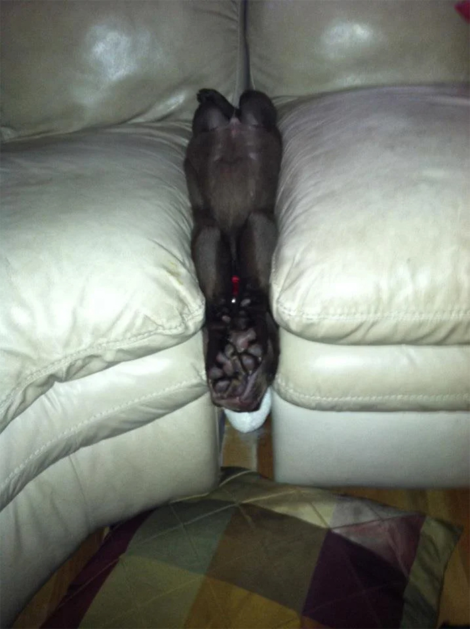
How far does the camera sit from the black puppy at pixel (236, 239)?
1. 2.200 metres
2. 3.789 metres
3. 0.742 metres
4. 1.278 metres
4.
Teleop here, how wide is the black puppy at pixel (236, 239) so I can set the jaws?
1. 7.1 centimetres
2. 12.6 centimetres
2.
